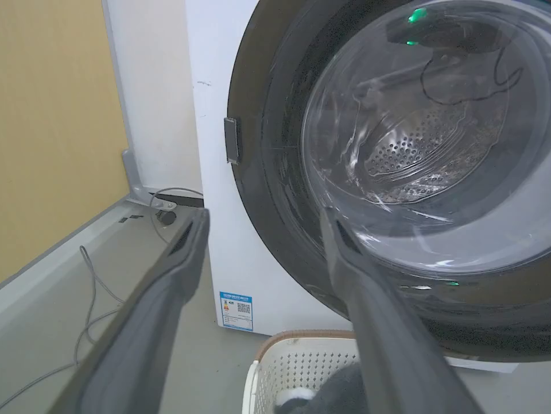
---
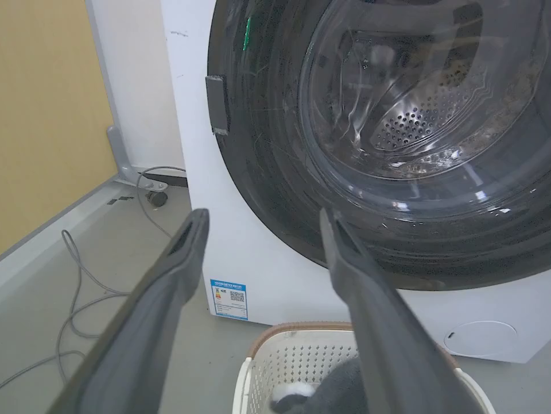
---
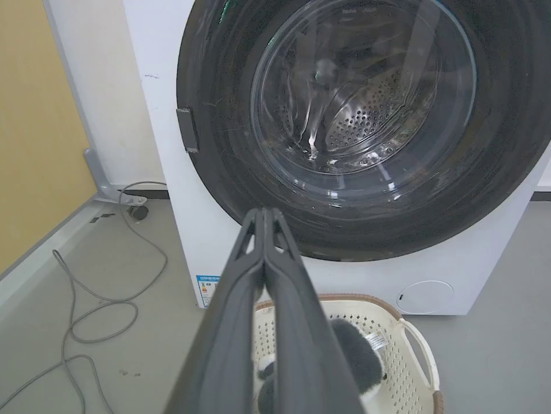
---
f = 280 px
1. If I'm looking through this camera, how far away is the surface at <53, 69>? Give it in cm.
79.1 cm
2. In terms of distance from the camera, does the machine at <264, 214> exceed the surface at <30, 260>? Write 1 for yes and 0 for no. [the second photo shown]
0
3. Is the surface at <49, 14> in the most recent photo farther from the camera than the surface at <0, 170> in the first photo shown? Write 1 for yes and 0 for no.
1
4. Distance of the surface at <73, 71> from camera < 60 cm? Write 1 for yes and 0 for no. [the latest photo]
0
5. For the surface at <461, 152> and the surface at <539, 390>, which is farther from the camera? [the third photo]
The surface at <539, 390>
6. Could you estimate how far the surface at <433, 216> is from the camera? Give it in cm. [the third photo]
44.3 cm
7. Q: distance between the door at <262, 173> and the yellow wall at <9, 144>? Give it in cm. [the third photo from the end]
65.1 cm
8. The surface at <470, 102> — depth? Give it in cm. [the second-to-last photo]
32.5 cm
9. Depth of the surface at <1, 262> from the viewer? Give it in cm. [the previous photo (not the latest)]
67.3 cm
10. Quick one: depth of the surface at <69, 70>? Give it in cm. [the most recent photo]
85.2 cm
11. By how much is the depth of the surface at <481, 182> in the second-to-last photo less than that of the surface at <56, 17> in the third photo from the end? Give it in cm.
29.3 cm
